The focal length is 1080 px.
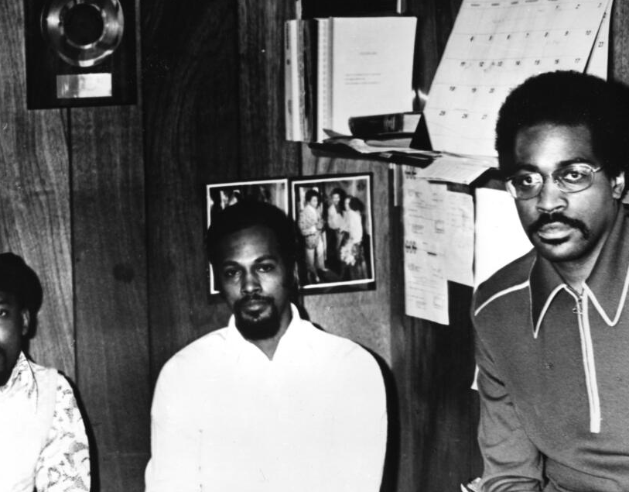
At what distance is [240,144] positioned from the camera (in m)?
2.74

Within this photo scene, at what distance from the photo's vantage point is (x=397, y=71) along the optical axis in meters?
2.77

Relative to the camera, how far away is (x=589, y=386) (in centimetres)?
173

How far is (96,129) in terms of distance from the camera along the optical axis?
2.58m

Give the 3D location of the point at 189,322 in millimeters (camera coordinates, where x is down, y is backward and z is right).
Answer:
(194, -2718, -315)

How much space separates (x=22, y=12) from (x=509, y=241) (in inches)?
48.2

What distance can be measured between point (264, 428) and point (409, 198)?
70cm

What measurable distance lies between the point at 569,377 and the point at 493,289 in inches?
8.5

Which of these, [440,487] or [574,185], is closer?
[574,185]

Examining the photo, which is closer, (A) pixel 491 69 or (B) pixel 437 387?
(A) pixel 491 69

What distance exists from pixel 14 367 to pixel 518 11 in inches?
52.9

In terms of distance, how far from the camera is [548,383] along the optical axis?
69.7 inches

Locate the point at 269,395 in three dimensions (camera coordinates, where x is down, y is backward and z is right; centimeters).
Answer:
(37, -265, -11)

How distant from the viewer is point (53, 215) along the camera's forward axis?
101 inches

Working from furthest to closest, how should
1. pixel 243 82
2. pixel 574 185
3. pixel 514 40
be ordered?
pixel 243 82, pixel 514 40, pixel 574 185

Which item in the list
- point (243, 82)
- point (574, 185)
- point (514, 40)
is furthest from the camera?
point (243, 82)

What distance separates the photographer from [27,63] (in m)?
2.50

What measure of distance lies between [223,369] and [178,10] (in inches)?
34.6

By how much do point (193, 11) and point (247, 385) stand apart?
923mm

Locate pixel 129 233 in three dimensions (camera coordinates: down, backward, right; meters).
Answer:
(-0.03, -2.63, -0.45)

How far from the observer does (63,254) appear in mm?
2581

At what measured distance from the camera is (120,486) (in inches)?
106
